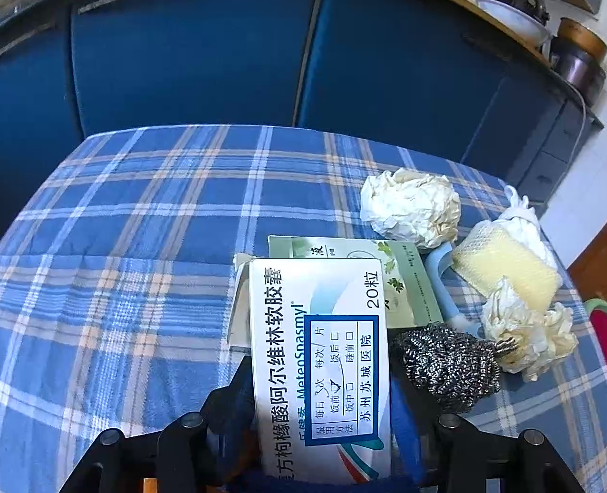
### Along the viewing direction, how far away is the green box at x=397, y=275?
(A) 14.4 cm (B) 6.9 cm
(A)

### The plaid-covered counter at x=117, y=272 — depth?
(A) 9.4 cm (B) 15.7 cm
(B)

### Am I right that the white medicine box at x=322, y=343 is closer to the camera than the blue cabinets at x=187, y=58, or not?
(A) No (B) Yes
(B)

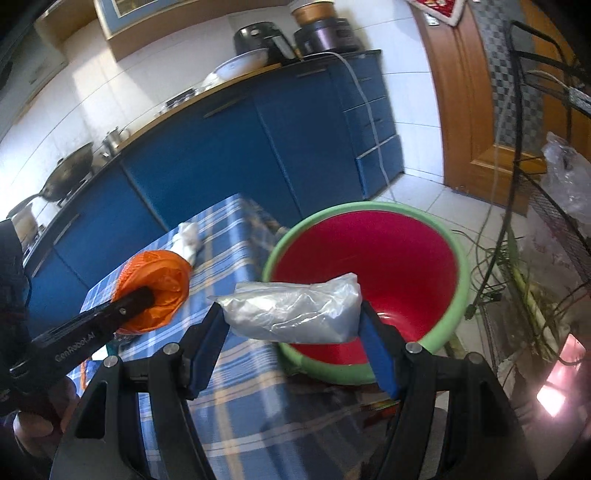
### Along the viewing direction, how far away is the orange glove at x=155, y=288?
(A) 30.5 cm (B) 62.6 cm (C) 14.8 cm (D) 7.2 cm
(C)

### The white wad at x=188, y=236 — depth?
(A) 32.9 cm (B) 68.5 cm
(A)

### Am I right that the point at x=187, y=78 is closer to the camera than the point at x=228, y=359, or not?
(A) No (B) Yes
(A)

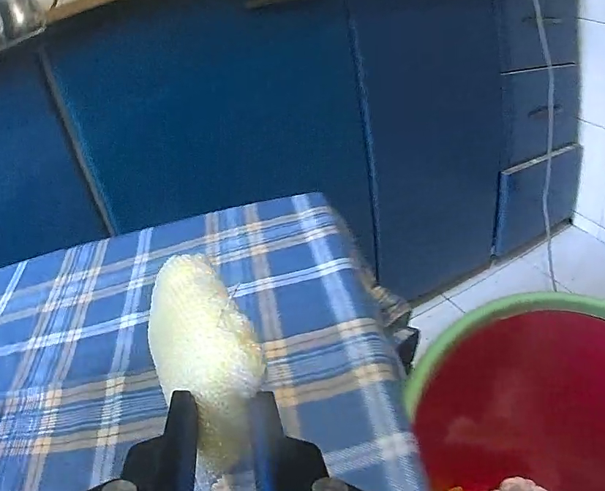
### Along the viewing direction, how far away is the kettle at x=20, y=3?
(A) 35.1 cm (B) 17.2 cm (C) 71.7 cm
(C)

### The red bin at x=587, y=450 — depth?
(A) 53.1 cm (B) 148.2 cm (C) 88.7 cm (D) 31.8 cm
(D)

### Am I right that the point at x=595, y=305 is closer to the camera than the point at x=250, y=191, or not?
(A) No (B) Yes
(B)

